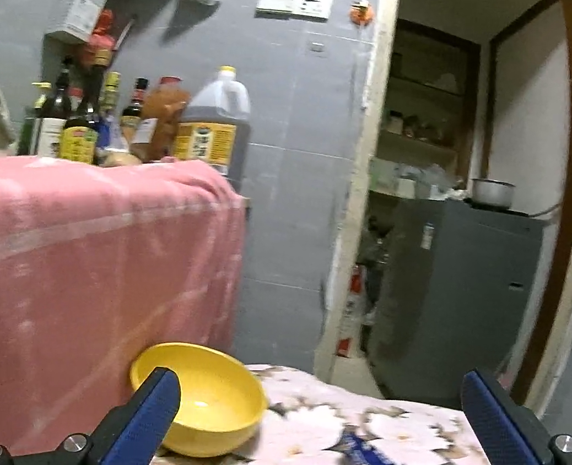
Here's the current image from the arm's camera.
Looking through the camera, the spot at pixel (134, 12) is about 71.5 centimetres away.
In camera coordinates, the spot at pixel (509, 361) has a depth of 108.4 centimetres.
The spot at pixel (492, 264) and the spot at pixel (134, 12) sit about 142.4 centimetres from each other.
